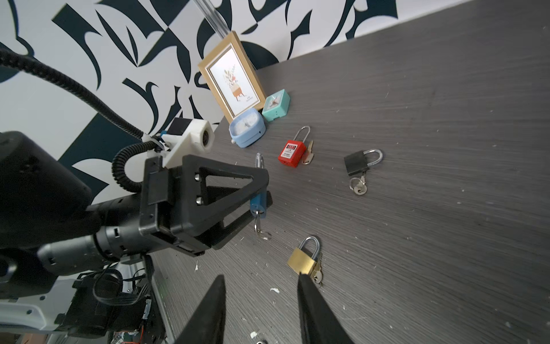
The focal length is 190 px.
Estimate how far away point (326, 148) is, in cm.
35.1
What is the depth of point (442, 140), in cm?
24.3
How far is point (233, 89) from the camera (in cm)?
56.8
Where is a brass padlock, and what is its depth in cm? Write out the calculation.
Pixel: (302, 263)
Endpoints: (296, 272), (315, 237)
Apparent span = sqrt((315 - 296)**2 + (272 - 237)**2) = 40 px
Real span ~ 5.3 cm
Distance = focal length * real span / apparent span = 190 * 5.3 / 40 = 25.2 cm
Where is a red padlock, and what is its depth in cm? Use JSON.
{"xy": [295, 148], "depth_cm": 37.1}
